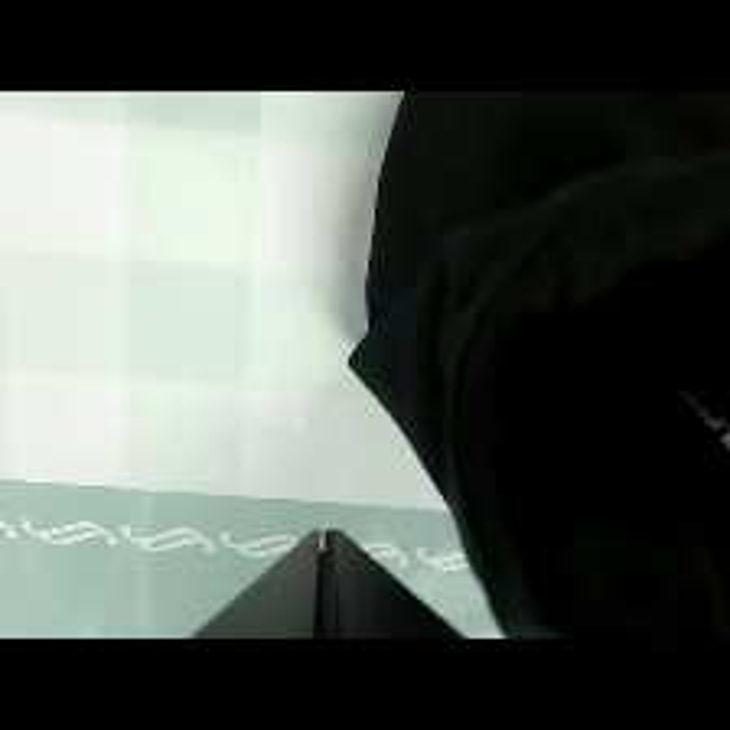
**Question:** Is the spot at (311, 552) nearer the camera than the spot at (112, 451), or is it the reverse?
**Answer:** Between the spot at (112, 451) and the spot at (311, 552), the nearer to the camera turns out to be the spot at (311, 552).

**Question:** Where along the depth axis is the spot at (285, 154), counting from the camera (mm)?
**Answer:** Looking through the camera, the spot at (285, 154) is about 240 millimeters away.

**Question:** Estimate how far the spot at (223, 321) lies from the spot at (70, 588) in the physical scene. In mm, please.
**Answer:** The real-world distance between the spot at (70, 588) and the spot at (223, 321) is approximately 123 millimeters.

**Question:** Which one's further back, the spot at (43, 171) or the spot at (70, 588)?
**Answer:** Of the spot at (43, 171) and the spot at (70, 588), the one farther from the camera is the spot at (70, 588).

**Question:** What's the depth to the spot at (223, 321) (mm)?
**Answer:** The distance between the lens and the spot at (223, 321) is 257 millimeters.

